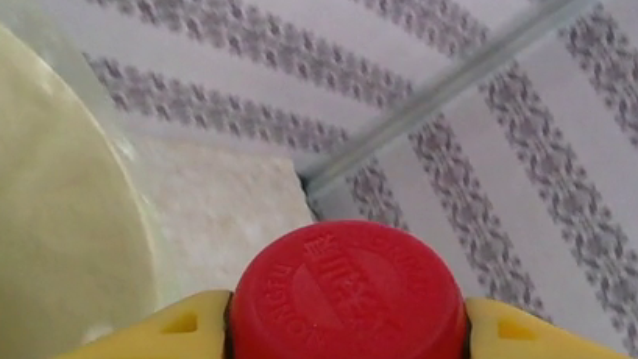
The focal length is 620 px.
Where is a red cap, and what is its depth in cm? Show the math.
Location: (348, 312)
Edge pixels: (234, 349), (462, 349)
Apparent size = 462 − 234 = 228 px
Real size ≈ 2.8 cm
Depth = focal length × real size / apparent size = 620 × 2.8 / 228 = 7.6 cm
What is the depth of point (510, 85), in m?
0.874
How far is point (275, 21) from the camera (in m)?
0.676
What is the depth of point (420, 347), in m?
0.073
